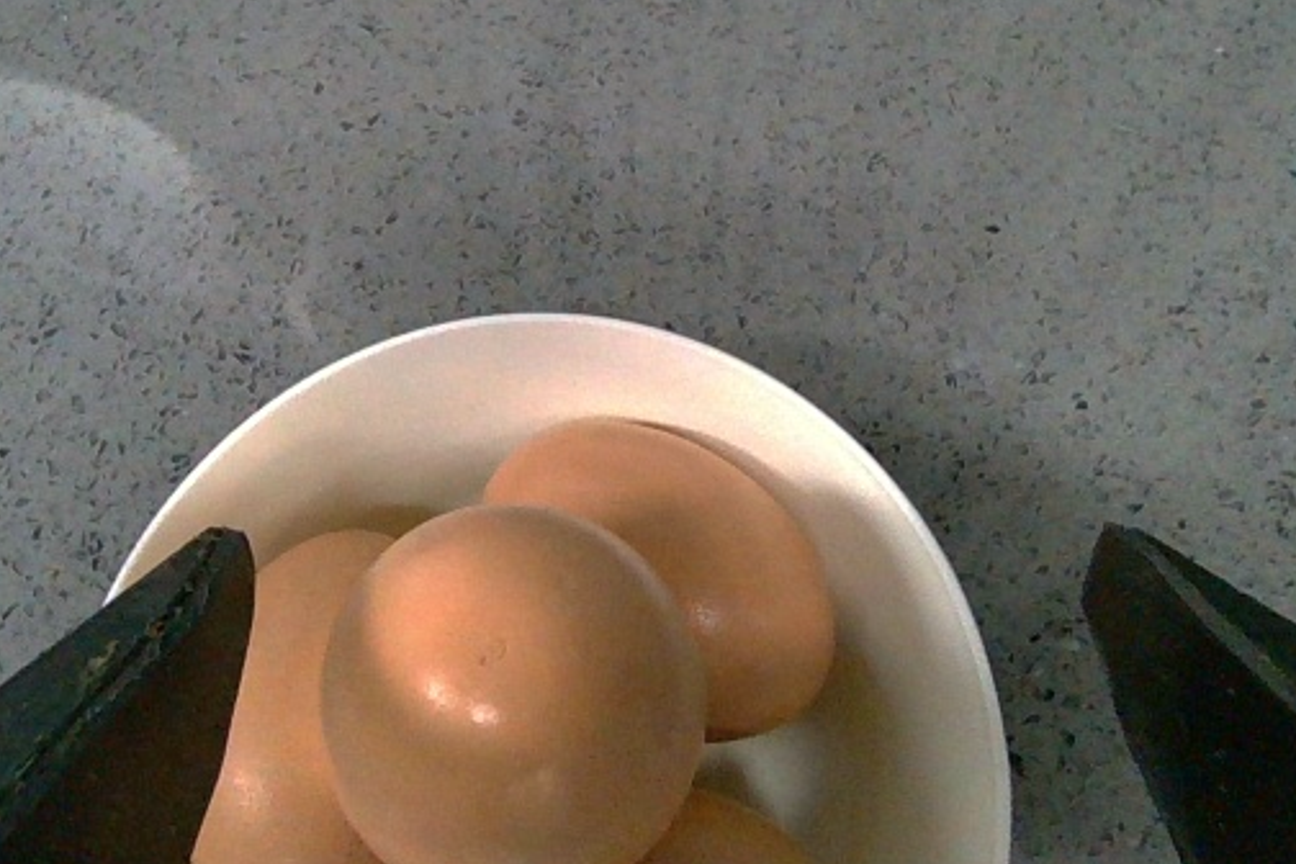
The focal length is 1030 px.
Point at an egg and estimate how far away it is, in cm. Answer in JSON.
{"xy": [513, 677], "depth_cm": 9.4}
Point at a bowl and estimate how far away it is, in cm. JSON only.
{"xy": [428, 420], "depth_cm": 15.8}
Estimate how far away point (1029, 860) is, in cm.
15.6
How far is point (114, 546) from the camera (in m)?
0.191
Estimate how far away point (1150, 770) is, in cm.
9.1
